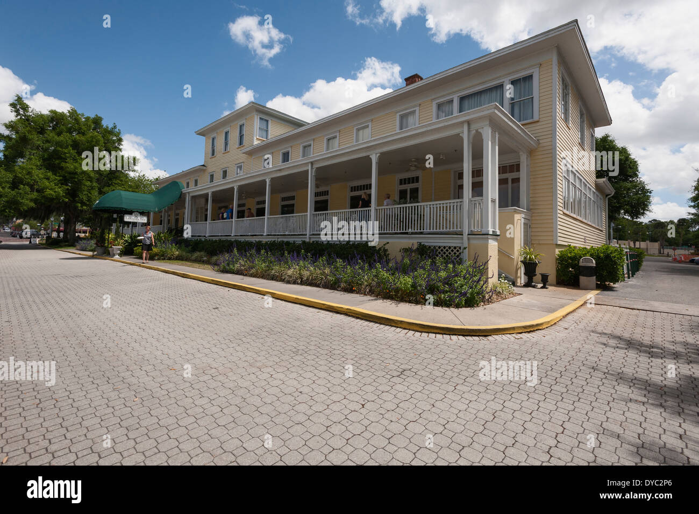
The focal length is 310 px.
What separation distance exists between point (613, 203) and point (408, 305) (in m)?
38.5

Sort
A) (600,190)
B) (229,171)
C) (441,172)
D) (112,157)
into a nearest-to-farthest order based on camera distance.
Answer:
(441,172), (600,190), (229,171), (112,157)

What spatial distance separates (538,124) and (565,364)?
1126 cm

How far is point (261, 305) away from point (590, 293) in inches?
405

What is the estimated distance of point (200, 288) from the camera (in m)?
9.60

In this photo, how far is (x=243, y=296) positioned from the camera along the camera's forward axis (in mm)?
8570

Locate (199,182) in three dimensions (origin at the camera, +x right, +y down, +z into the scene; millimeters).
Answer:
(-14068, -6996, 29359)

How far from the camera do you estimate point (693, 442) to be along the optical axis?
2523mm

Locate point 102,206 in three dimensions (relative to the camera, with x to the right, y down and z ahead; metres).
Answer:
(-14.86, -3.04, 18.86)

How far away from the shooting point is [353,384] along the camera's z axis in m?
3.45

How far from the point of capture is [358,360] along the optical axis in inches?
164

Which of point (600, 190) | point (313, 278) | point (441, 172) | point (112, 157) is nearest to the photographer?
point (313, 278)

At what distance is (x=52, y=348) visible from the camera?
4.51 m

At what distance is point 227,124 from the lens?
87.1ft

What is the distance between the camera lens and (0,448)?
2.30 metres

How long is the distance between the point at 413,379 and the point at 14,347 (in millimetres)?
5641

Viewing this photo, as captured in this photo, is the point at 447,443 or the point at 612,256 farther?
the point at 612,256

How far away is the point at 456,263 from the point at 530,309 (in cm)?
233

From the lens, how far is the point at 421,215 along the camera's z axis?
10.7 meters

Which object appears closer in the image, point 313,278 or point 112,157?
point 313,278

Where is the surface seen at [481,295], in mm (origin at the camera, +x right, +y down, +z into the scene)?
(3170, 930, 7531)

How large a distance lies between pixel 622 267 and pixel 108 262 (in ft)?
78.0

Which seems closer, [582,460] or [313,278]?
[582,460]
